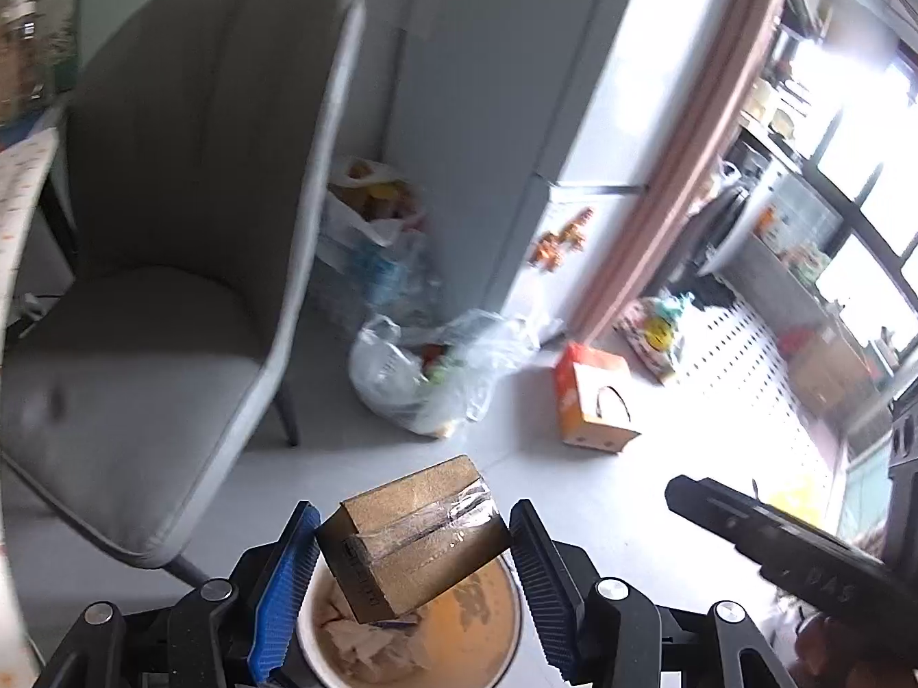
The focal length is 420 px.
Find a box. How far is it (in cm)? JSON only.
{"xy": [412, 547], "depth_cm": 9.5}
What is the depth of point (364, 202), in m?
0.92
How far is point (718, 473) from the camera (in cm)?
113.0
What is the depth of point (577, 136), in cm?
57.4
